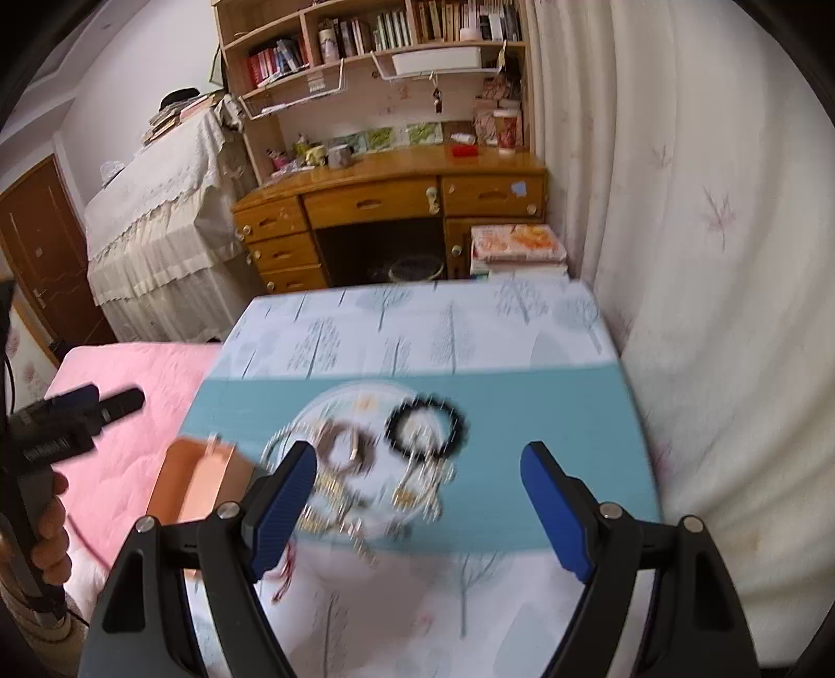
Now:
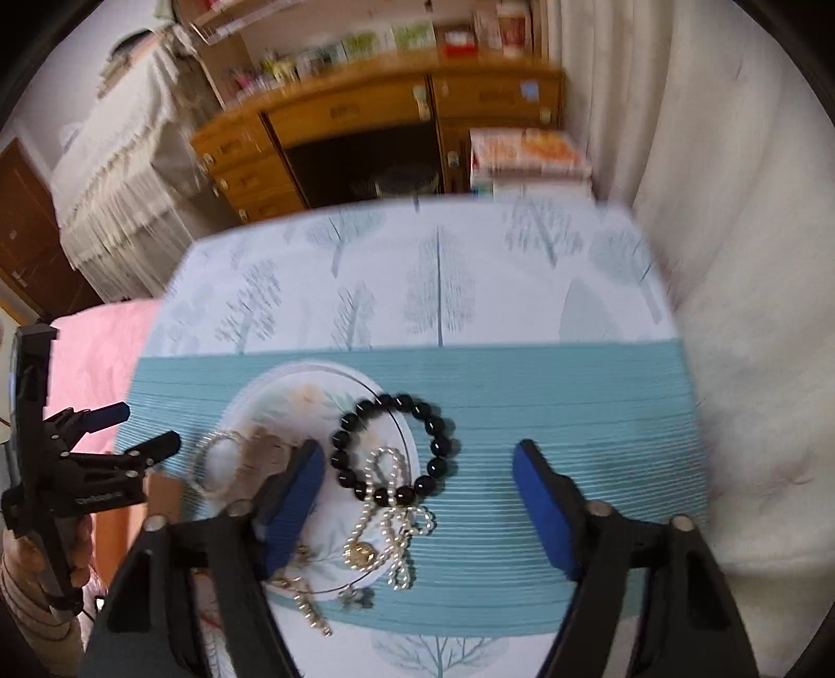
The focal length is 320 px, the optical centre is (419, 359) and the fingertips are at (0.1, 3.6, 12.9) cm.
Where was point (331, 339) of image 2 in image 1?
[381, 369]
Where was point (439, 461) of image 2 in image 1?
[458, 434]
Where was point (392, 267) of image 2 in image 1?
[421, 326]
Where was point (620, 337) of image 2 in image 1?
[571, 362]
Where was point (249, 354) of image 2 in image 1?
[315, 378]
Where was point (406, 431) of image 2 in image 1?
[436, 418]
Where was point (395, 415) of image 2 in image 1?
[428, 409]
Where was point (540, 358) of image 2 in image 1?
[518, 376]
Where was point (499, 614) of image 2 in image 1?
[507, 537]
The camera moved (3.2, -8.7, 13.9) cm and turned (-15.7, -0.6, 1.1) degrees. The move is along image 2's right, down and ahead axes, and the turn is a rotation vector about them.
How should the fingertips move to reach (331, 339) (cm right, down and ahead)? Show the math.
Same point in image 1: (381, 369)
Lens distortion: small
Corrected for the turn = (381, 369) rotated by (15.7, 0.6, -1.1) degrees = (383, 281)
Disparity in y = 281 - 339 = -58 px
Pixels from centre = 281 - 359 = -78 px
Depth = (focal length * move down - pixels from centre * move ahead) / disparity = (320 * (-8.7) - (-78) * 13.9) / (-58) = (-2784 - (-1084.2)) / (-58) = -1699.8 / (-58) = 29.3 cm
Right of the camera: about -8.2 cm
Down from the camera: about -1.9 cm
From the fingertips = (right, down, depth) - fingertips = (-8.2, -1.9, 29.3) - (0.1, 3.6, 12.9) = (-8.3, -5.5, 16.4) cm
Between the fingers? no
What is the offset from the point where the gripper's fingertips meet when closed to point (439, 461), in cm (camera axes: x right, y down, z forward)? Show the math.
Same point in image 1: (458, 434)
Lens distortion: small
Corrected for the turn = (458, 434) rotated by (15.7, 0.6, -1.1) degrees = (461, 344)
Disparity in y = 344 - 461 = -117 px
Pixels from centre = 344 - 359 = -15 px
Depth = (focal length * move down - pixels from centre * move ahead) / disparity = (320 * (-8.7) - (-15) * 13.9) / (-117) = (-2784 - (-208.5)) / (-117) = -2575.5 / (-117) = 22.0 cm
Right of the camera: about 1.5 cm
Down from the camera: about 7.3 cm
From the fingertips = (right, down, depth) - fingertips = (1.5, 7.3, 22.0) - (0.1, 3.6, 12.9) = (1.4, 3.7, 9.1) cm
Between the fingers? no
